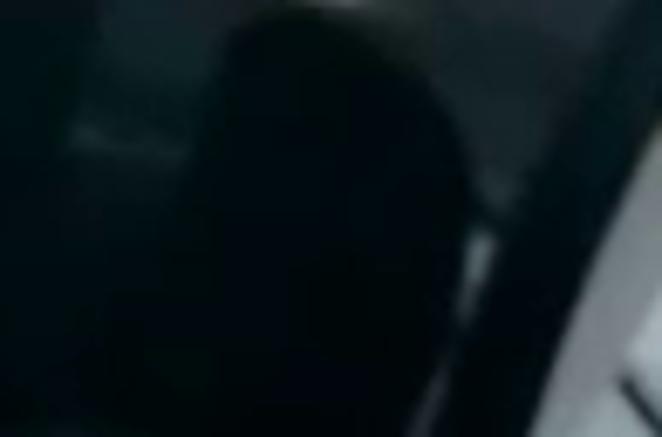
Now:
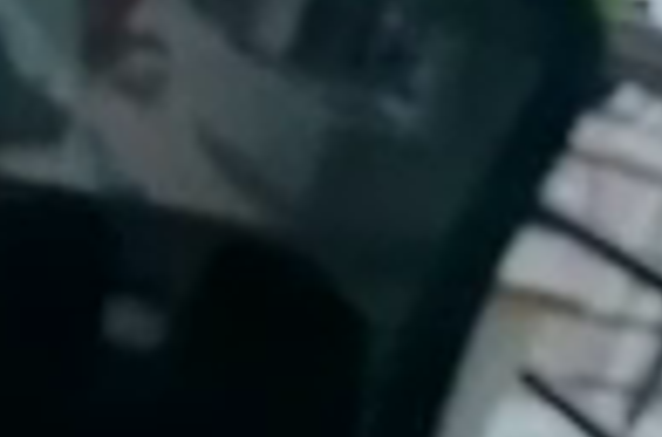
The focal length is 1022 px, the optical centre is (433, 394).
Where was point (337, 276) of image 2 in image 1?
[432, 76]
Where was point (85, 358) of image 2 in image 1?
[55, 176]
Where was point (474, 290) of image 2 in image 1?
[643, 112]
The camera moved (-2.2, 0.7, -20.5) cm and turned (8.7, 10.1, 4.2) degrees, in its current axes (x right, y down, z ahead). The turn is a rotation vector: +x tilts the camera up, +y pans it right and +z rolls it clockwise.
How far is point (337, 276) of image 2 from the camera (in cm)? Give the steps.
Same point in image 1: (432, 76)
Lens distortion: too large to triangulate
Estimated depth ≈ 65.1 cm
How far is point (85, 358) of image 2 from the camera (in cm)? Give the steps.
Same point in image 1: (55, 176)
Lens distortion: too large to triangulate
Estimated depth ≈ 58.6 cm
